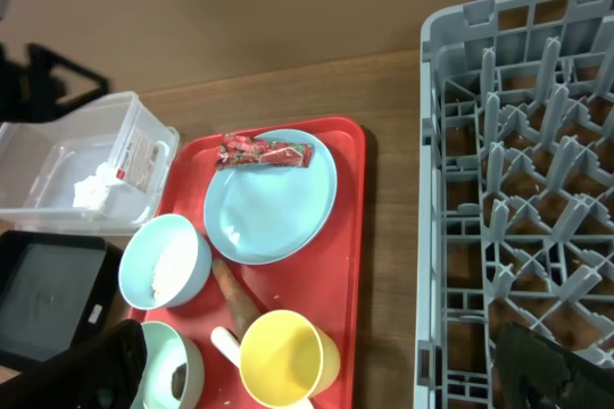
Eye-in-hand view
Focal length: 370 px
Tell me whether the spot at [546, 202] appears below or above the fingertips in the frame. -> above
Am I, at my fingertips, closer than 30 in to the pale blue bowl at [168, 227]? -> yes
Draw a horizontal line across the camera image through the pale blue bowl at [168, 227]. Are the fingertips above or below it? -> below
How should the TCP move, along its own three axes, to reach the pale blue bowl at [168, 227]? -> 7.7 in left, then 6.0 in down, then 13.4 in forward
